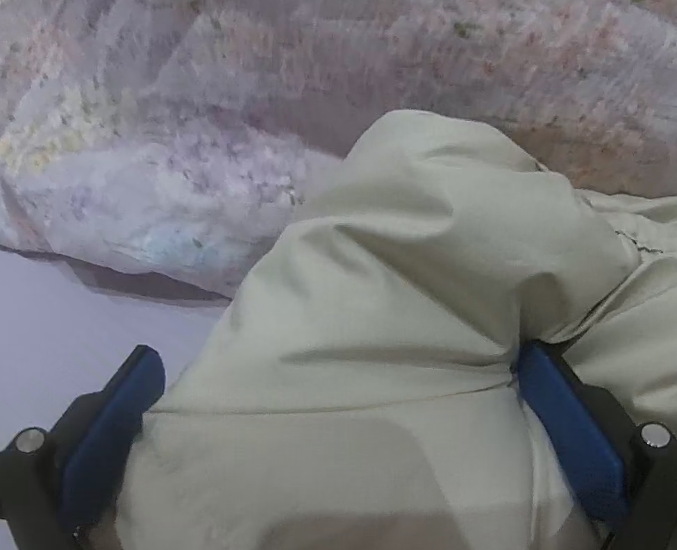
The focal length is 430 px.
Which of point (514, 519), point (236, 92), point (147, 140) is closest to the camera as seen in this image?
point (514, 519)

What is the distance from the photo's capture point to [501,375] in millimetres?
107

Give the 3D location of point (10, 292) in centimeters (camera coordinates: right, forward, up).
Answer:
(-18.5, 19.0, -1.5)

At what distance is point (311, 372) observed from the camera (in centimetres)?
9.4

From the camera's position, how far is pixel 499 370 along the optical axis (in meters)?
0.11

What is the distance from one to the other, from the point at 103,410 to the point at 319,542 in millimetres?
54

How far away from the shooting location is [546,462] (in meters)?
0.09

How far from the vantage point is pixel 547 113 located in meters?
0.10

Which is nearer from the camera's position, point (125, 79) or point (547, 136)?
point (547, 136)

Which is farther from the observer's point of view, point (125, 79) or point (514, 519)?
point (125, 79)

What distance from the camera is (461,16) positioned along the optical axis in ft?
0.31

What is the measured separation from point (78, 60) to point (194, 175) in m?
0.08

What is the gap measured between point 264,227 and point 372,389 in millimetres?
80

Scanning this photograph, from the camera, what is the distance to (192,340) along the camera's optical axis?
16.9 cm

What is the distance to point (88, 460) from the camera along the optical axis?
7.1cm

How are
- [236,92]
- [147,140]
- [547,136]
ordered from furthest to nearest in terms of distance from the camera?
1. [147,140]
2. [236,92]
3. [547,136]

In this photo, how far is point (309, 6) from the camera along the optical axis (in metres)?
0.10

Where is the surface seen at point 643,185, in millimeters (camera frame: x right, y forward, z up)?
(89, 100, 24)

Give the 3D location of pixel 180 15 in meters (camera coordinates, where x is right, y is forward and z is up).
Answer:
(-0.053, 0.116, 0.085)

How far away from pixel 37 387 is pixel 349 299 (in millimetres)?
161

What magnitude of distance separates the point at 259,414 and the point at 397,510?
38 millimetres

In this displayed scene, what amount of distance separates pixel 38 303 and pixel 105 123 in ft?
0.34

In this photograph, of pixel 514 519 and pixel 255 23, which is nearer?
pixel 514 519
